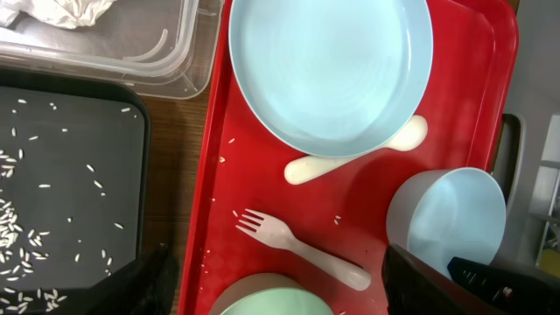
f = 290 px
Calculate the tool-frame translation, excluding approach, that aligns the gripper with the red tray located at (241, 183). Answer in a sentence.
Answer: It's 3.2 cm to the left and 5.4 cm down in the gripper's frame.
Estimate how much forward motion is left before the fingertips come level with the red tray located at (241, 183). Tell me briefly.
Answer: Still 13.9 cm.
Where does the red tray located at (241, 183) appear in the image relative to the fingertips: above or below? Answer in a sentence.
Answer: The red tray located at (241, 183) appears above the fingertips in the image.
